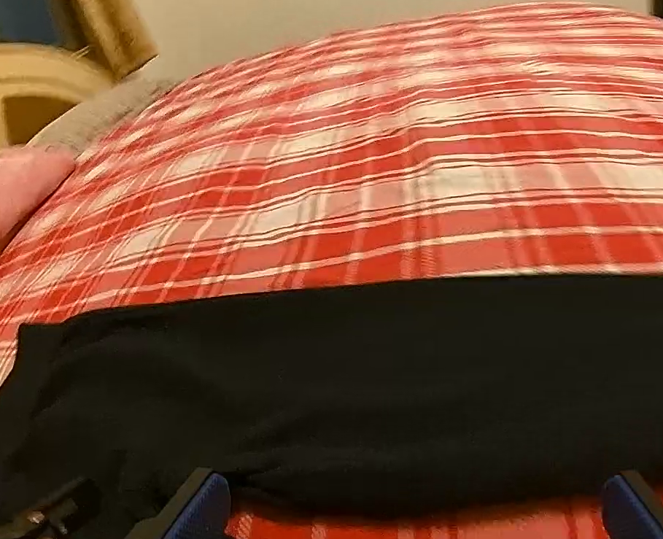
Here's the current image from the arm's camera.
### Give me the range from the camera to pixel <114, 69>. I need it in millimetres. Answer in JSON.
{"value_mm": 1565}

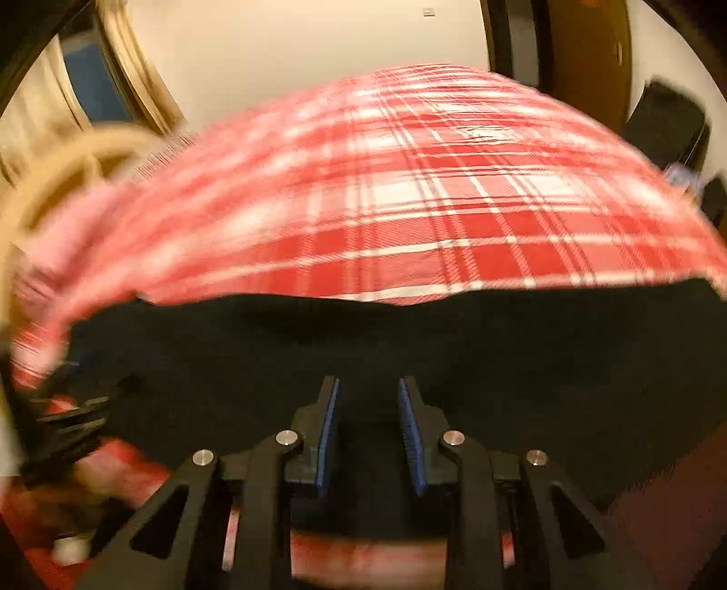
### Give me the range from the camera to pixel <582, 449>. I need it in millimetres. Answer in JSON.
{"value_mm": 93}

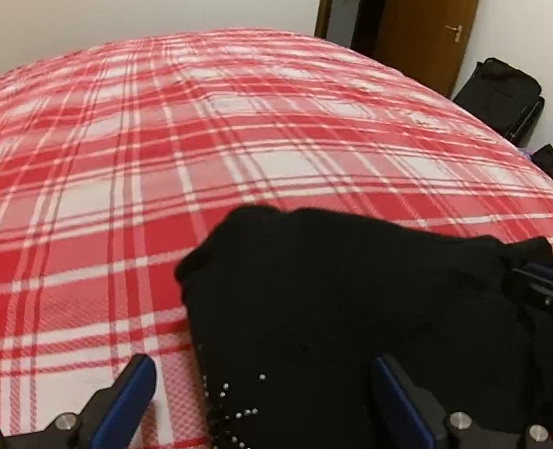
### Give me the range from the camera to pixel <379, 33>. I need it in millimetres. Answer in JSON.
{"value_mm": 2530}

